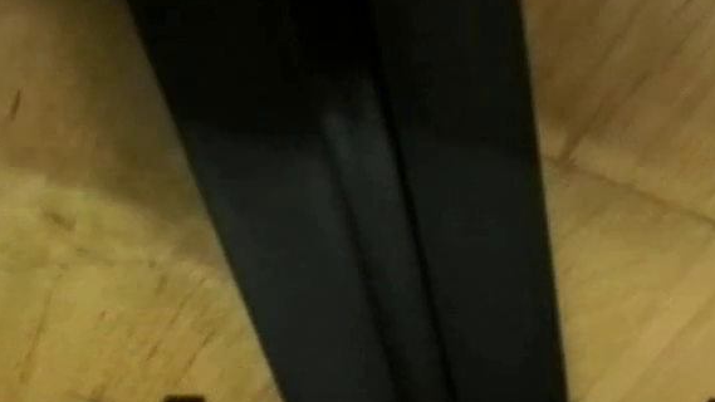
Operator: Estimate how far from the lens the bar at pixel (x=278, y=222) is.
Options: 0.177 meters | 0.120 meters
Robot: 0.177 meters
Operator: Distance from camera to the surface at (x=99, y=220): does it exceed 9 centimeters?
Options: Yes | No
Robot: Yes
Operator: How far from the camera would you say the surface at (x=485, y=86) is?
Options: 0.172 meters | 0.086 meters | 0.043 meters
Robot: 0.172 meters
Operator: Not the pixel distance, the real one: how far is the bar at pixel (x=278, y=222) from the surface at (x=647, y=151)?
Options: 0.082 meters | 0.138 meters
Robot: 0.082 meters
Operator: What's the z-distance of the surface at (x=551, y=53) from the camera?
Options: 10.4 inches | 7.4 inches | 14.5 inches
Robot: 7.4 inches
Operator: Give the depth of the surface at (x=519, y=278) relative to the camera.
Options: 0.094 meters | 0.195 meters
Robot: 0.195 meters
